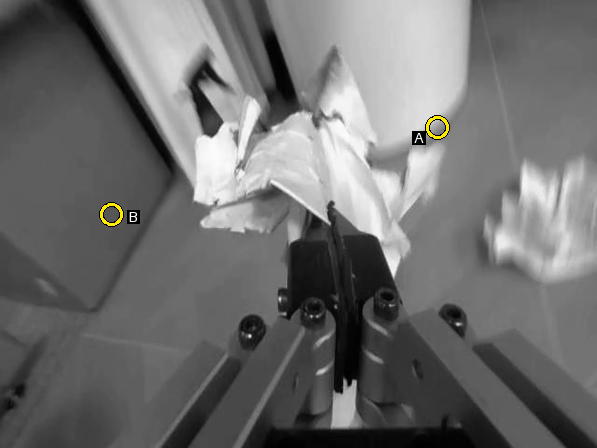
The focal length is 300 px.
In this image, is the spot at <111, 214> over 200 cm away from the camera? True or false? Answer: false
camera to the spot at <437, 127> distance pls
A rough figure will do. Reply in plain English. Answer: Approximately 53 cm.
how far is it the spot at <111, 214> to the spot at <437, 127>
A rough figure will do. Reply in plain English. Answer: That's roughly 70 cm.
